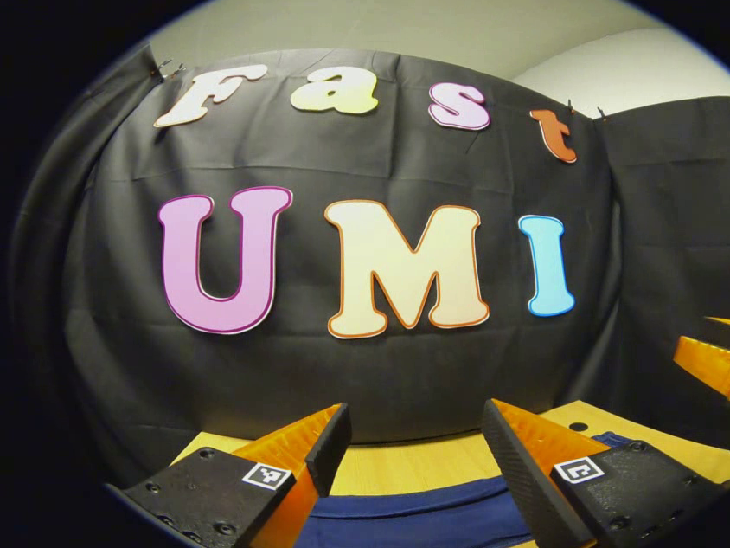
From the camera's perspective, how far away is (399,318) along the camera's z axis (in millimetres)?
247

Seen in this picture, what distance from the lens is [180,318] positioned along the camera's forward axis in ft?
0.714

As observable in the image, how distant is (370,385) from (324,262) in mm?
139

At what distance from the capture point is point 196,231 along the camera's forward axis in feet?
0.724

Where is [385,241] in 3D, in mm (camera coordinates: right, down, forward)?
(18, -33, 246)

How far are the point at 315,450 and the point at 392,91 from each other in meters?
0.370

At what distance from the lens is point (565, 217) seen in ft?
0.964

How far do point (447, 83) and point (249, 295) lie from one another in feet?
1.200

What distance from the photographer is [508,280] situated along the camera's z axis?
273 millimetres

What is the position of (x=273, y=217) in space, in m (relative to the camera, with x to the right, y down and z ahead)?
(-0.082, -0.056, 0.231)

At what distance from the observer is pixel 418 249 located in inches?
9.89

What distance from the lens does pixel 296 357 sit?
0.238 m

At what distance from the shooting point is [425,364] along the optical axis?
0.254 meters

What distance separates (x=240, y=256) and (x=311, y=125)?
163 millimetres
